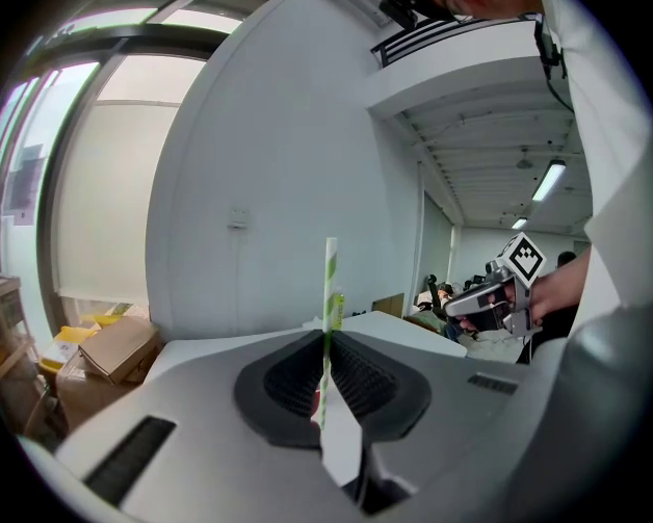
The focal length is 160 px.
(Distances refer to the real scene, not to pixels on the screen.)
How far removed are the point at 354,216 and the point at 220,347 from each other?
102.3cm

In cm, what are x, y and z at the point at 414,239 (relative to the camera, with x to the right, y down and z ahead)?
(109.0, -26.9, 178.9)

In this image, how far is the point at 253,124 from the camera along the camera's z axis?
56.2 centimetres

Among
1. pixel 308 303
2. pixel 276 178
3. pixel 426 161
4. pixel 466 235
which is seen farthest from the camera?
pixel 466 235

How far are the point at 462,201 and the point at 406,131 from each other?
11.260 feet

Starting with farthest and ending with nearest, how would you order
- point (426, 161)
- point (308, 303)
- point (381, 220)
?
point (426, 161), point (381, 220), point (308, 303)

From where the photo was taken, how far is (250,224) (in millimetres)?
644

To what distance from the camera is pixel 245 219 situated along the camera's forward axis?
24.19 inches

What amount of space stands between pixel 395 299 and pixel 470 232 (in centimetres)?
523.1

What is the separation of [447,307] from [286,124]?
101.0 cm

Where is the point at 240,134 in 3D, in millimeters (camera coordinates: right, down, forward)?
(-391, -577, 543)

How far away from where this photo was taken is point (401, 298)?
1.693 meters

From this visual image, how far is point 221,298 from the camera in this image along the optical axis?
23.56 inches

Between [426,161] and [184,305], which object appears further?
[426,161]

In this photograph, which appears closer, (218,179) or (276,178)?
(218,179)

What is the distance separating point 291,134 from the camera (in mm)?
689

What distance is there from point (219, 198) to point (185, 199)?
0.139 meters

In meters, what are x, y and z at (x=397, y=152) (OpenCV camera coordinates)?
(0.756, -1.158, 1.377)

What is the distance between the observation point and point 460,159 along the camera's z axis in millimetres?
1693

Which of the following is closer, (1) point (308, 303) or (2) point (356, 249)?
(1) point (308, 303)

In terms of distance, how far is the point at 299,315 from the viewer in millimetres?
857

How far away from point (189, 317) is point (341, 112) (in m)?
1.511

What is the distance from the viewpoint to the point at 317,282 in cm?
91.1
